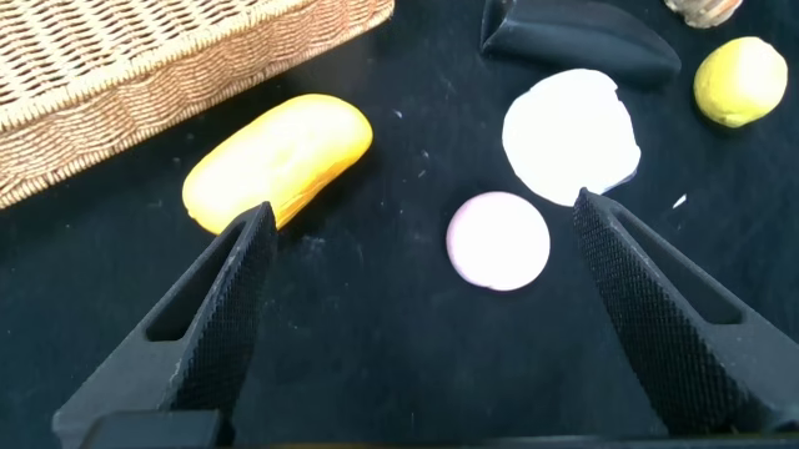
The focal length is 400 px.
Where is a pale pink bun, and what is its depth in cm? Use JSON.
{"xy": [498, 240], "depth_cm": 26.3}
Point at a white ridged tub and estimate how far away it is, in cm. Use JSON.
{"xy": [572, 135], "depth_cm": 30.3}
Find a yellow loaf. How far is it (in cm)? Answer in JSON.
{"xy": [277, 160], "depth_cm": 22.5}
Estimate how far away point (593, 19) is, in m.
0.34
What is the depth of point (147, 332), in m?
0.08
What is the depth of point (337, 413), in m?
0.25
